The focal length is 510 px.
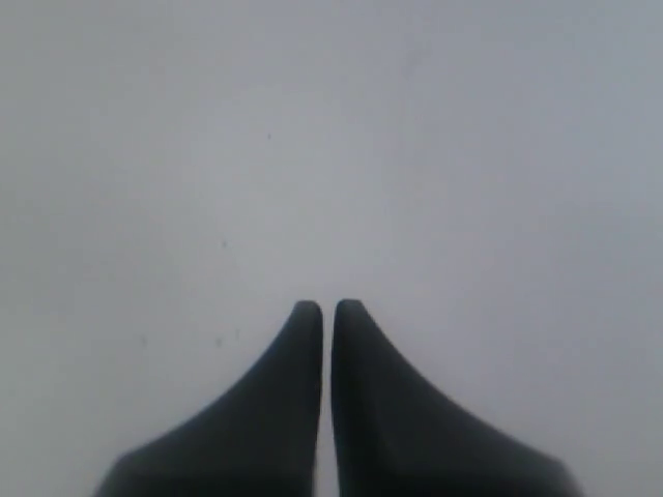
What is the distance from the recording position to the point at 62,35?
28.83 inches

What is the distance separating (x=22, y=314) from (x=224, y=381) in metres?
0.271

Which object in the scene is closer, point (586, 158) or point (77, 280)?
point (77, 280)

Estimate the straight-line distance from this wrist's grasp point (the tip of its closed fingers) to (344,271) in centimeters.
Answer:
58.8

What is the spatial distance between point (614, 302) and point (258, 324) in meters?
0.507

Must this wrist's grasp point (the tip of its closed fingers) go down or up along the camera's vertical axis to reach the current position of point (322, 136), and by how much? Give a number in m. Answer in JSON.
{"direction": "up", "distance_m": 0.161}

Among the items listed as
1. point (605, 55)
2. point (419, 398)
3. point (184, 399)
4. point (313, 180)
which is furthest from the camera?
point (605, 55)

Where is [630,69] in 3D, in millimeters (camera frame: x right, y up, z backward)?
(464, 240, -795)

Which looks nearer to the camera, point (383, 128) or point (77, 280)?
point (77, 280)

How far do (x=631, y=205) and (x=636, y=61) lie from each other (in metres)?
0.229

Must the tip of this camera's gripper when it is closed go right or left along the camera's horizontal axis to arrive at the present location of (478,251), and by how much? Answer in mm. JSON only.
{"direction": "right", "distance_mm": 211}

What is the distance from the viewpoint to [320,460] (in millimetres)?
682

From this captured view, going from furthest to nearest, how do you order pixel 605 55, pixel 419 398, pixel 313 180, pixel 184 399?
1. pixel 605 55
2. pixel 313 180
3. pixel 184 399
4. pixel 419 398

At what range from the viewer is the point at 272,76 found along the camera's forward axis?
74.8 cm

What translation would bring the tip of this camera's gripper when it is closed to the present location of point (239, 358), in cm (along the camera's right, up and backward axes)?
(-12.0, -14.4, -55.5)

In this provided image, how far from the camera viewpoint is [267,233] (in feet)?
2.309

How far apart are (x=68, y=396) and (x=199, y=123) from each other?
39.5 cm

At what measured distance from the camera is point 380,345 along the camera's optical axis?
0.096 metres

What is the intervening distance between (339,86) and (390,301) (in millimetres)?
323

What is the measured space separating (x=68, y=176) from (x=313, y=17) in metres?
0.418

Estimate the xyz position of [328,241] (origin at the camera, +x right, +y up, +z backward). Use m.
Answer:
(-0.001, -0.023, -0.711)

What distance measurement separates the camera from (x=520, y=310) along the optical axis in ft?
2.374

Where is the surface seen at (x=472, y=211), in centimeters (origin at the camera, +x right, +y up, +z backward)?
(20.8, 2.0, -74.0)

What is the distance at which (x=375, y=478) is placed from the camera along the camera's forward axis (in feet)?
0.178

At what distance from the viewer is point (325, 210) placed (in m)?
0.718

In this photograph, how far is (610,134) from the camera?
776 mm

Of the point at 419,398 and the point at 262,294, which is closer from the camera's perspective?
the point at 419,398
